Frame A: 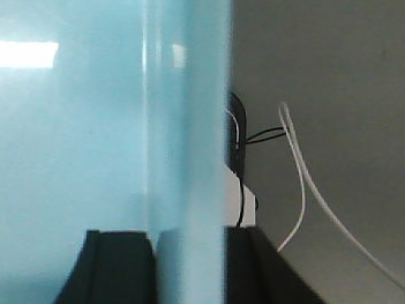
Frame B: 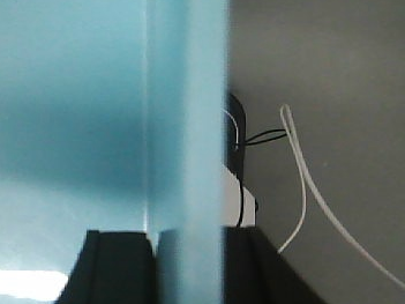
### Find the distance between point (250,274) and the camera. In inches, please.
3.8 inches.

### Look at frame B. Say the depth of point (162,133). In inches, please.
5.5 inches.

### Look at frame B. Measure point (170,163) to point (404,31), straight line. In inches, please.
42.3 inches.

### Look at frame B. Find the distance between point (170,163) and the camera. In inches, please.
4.8 inches.

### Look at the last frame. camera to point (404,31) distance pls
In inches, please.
43.0 inches.

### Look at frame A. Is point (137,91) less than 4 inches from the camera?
No.

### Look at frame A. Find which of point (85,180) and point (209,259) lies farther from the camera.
Point (85,180).

